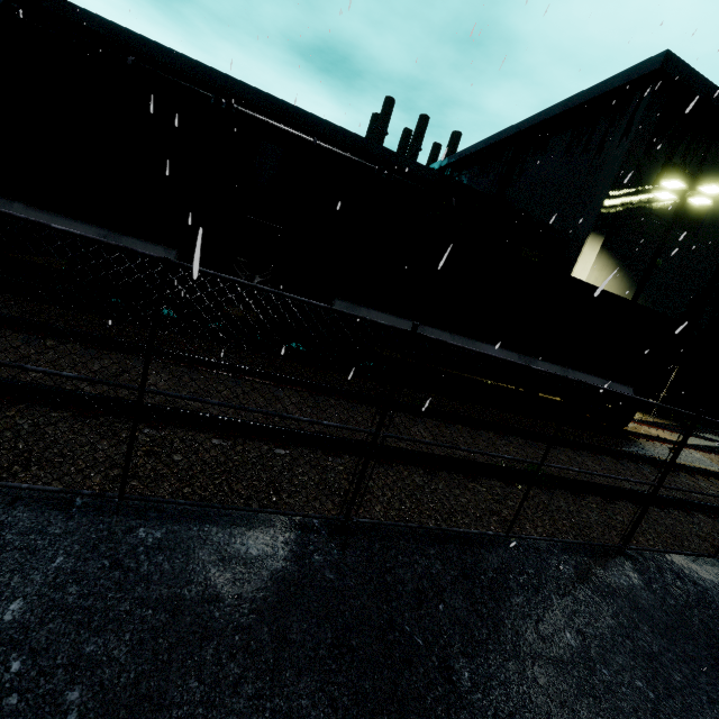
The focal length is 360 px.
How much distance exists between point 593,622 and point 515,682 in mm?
1508

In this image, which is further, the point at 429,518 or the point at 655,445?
the point at 655,445

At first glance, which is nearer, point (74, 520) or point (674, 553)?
point (74, 520)

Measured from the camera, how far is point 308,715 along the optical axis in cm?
225

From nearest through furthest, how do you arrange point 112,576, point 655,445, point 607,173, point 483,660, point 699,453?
point 112,576
point 483,660
point 655,445
point 699,453
point 607,173

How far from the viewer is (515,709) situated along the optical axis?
2.86 meters

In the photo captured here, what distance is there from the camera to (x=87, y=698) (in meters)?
1.97

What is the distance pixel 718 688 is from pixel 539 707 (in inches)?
95.7

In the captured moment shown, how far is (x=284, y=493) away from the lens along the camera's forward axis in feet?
12.6

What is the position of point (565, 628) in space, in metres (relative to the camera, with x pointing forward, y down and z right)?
(3.75, 2.81, 2.15)

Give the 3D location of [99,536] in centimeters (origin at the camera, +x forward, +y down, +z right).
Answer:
(280, 138, -203)

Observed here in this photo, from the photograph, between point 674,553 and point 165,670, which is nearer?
point 165,670

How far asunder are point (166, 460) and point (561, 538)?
16.4 ft

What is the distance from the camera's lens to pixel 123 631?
2238 mm

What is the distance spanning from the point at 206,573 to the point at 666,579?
599 centimetres

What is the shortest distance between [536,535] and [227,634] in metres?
3.96

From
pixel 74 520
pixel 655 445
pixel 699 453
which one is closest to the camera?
pixel 74 520

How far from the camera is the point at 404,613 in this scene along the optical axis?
3.27 metres

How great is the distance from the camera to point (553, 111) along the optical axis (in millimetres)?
21812

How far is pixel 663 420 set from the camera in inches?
799

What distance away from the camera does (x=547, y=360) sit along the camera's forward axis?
10430mm

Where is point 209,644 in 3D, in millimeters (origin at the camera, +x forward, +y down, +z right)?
(2344, 1857, -978)

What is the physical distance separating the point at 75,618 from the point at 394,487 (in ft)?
10.6
